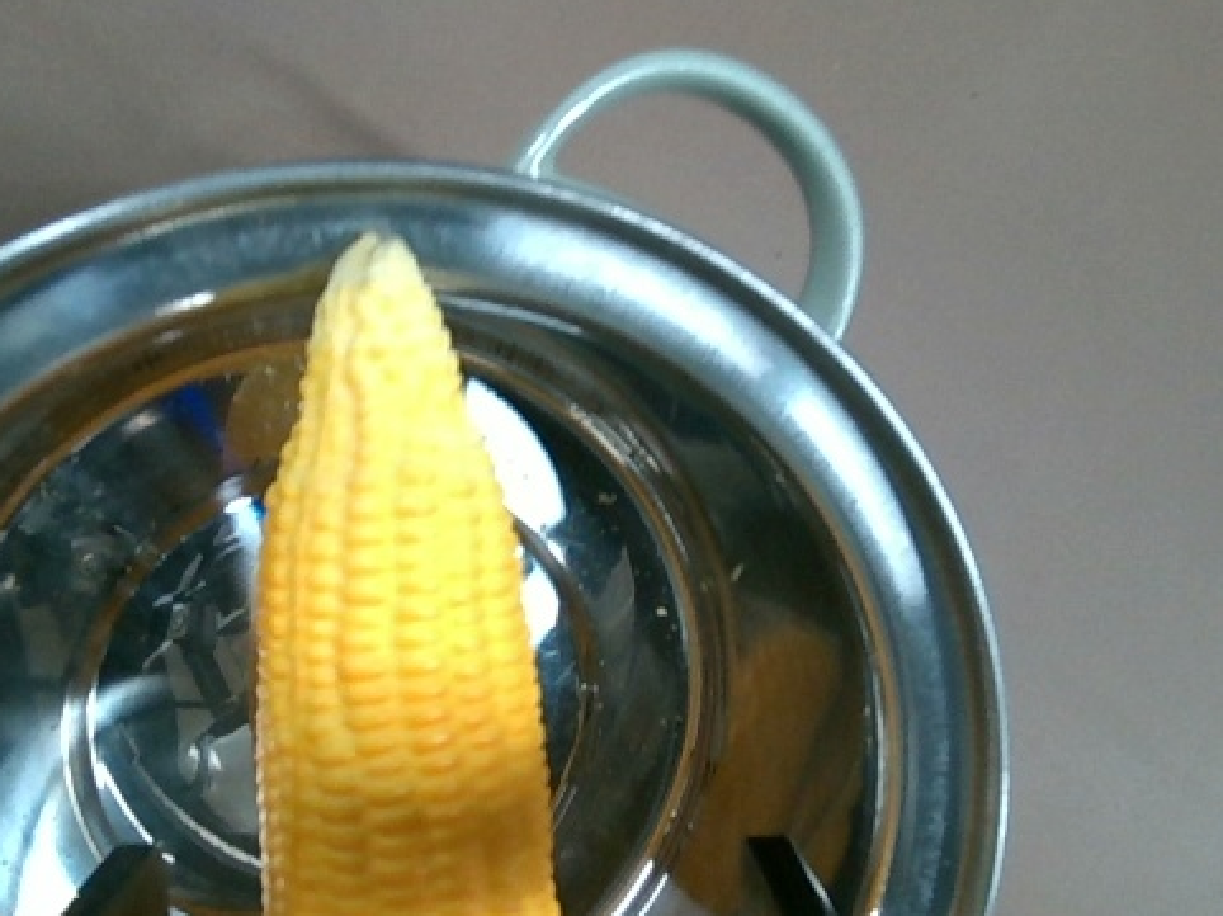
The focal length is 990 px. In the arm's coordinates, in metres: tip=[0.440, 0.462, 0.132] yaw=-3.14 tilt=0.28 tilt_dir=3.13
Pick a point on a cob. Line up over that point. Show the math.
Cob: at (457, 902)
Spot straight below the gripper: (459, 853)
Error right in the image ≈ -0.003 m
Error up in the image ≈ 0.000 m
Image right, in the arm's axes = (cos(yaw), sin(yaw)) = (cos(-3.14), sin(-3.14)) = (-1.000, -0.002)
Image up, in the arm's axes = (-sin(yaw), cos(yaw)) = (0.002, -1.000)
Move = error right × image right + error up × image up = -0.003 × (-1.000, -0.002) + 0.000 × (0.002, -1.000) = (0.003, 0.000) m
Goal = tip + move = (0.440, 0.462) + (0.003, 0.000) = (0.443, 0.462) m
Distance to move = √(0.003² + 0.000²) = 0.003 m
Lined up before the move (within 0.02 m)? 0.003 < 0.02, so yes
